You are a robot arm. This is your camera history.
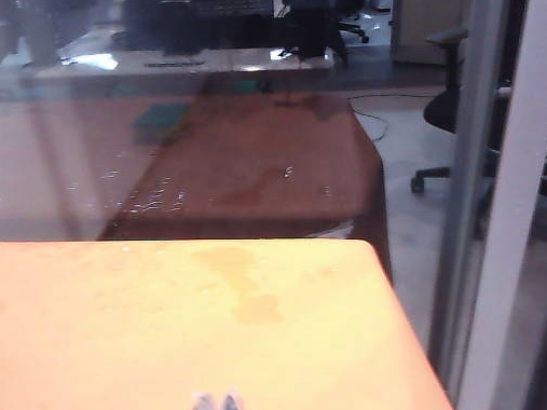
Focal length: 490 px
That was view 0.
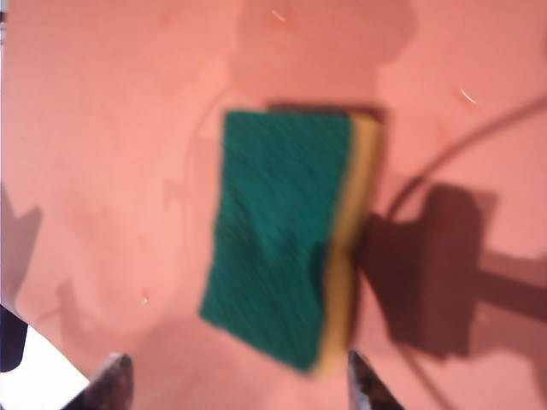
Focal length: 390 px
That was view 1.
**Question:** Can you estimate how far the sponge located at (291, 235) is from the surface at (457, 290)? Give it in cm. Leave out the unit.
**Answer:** 6.9

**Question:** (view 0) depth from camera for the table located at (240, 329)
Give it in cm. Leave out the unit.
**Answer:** 39.8

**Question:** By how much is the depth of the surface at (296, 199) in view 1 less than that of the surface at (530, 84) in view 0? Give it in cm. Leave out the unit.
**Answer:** 22.2

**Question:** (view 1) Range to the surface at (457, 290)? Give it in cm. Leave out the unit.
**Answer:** 15.4

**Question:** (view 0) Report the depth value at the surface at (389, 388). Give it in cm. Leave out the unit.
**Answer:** 34.2

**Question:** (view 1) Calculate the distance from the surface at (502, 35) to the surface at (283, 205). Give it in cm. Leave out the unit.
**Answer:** 10.6

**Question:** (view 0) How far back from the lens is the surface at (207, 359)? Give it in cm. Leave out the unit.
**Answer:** 37.0

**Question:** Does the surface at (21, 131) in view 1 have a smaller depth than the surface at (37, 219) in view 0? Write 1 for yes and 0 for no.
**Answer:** 1

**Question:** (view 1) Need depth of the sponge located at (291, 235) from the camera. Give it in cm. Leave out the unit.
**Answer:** 16.6

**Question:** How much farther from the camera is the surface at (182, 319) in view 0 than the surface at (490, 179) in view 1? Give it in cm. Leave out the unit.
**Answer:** 26.4

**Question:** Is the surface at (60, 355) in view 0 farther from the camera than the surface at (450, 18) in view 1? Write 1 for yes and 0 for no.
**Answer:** 1

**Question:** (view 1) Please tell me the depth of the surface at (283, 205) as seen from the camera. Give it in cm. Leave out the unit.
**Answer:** 16.9

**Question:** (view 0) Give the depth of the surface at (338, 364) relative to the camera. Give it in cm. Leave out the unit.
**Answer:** 36.2

